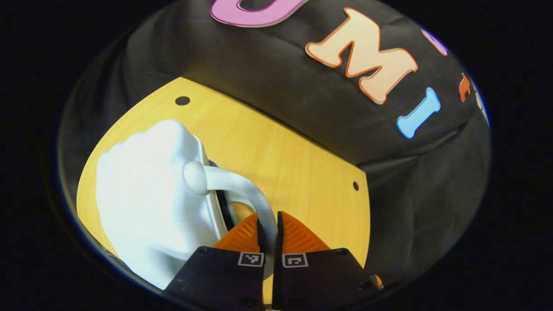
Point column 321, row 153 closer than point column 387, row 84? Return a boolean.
false
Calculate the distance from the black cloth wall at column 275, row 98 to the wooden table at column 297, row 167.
My estimate is 27.6 centimetres.
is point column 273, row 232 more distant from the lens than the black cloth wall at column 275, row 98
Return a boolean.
false
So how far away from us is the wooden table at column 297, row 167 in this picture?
Around 49.3 centimetres.
